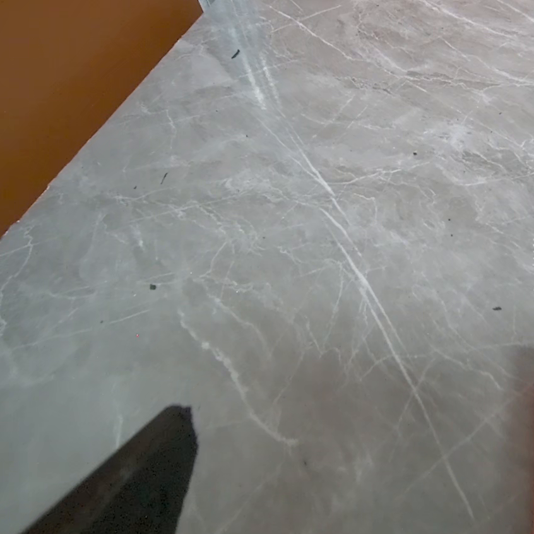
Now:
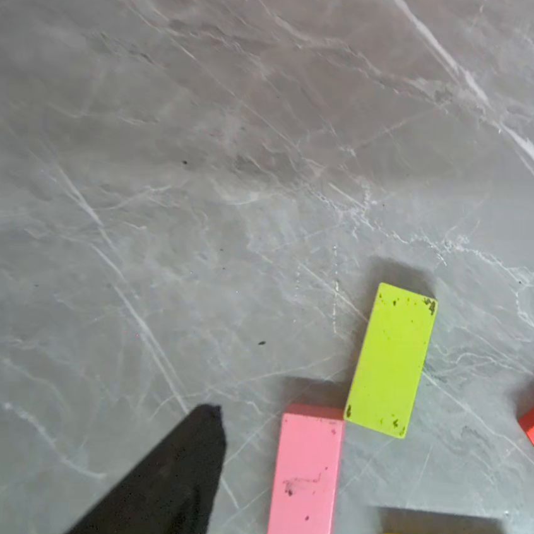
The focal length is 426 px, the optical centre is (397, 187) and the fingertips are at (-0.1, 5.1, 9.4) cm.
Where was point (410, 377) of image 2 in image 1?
out of view
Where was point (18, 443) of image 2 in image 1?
[205, 387]
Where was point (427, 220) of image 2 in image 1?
out of view
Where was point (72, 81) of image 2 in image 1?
[325, 103]
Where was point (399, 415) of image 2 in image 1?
out of view
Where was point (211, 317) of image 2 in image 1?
[437, 278]
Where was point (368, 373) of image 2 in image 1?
out of view
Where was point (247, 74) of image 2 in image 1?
[471, 100]
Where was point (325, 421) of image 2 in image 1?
out of view
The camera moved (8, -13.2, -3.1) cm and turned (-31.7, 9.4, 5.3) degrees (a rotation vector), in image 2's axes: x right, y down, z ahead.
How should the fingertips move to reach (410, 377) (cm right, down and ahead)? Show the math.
Match in image 1: out of view, so can't triangulate
Depth ≈ 19.8 cm
Right of the camera ≈ 0.6 cm
Down from the camera ≈ 8.3 cm
From the fingertips = (right, down, depth) - fingertips = (0.6, 8.3, 19.8) - (-0.1, 5.1, 9.4) = (0.7, 3.2, 10.4) cm
Between the fingers? no
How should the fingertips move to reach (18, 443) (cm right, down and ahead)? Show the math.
Match in image 1: (205, 387)
Lens distortion: small
Without the rotation = (205, 387) rotated by (31.7, -9.4, -5.3) degrees = (147, 163)
Disparity in y = 163 - 443 = -280 px
Pixels from centre = 163 - 187 = -24 px
Depth = (focal length × move down - pixels from centre × move ahead) / disparity = (426 × (-13.2) - (-24) × (-3.1)) / (-280) = (-5623.2 - 74.4) / (-280) = -5697.6 / (-280) = 20.3 cm
Right of the camera ≈ -18.1 cm
Down from the camera ≈ 11.5 cm
From the fingertips = (right, down, depth) - fingertips = (-18.1, 11.5, 20.3) - (-0.1, 5.1, 9.4) = (-18.0, 6.4, 10.9) cm
Between the fingers? no
